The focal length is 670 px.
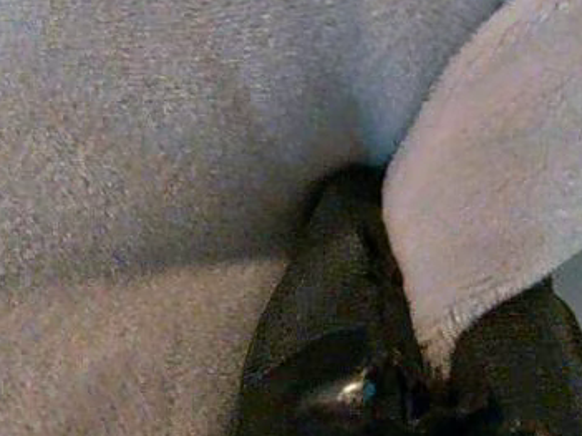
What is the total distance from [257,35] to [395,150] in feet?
0.076

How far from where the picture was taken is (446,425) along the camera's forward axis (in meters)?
0.062

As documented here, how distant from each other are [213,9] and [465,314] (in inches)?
1.59

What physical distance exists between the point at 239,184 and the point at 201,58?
0.055ft

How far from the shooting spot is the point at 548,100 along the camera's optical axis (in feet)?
0.208

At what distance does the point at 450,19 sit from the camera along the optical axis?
70 mm

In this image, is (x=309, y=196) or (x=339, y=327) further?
(x=309, y=196)

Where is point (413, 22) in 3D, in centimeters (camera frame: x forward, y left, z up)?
(7.1, -1.3, 2.1)

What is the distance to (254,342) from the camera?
0.230 feet

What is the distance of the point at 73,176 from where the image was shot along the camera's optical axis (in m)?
0.073

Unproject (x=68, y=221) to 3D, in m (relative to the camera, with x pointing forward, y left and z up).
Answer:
(0.074, 0.023, 0.000)

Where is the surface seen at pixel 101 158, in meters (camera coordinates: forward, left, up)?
(0.074, 0.020, 0.006)

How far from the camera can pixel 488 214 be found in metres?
0.065

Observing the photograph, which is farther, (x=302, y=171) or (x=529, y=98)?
(x=302, y=171)

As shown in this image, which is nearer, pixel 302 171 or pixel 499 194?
pixel 499 194

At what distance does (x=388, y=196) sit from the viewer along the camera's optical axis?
2.99 inches

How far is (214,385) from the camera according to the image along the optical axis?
3.17 inches

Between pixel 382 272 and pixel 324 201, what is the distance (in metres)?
0.015

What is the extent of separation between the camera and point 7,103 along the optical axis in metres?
0.071
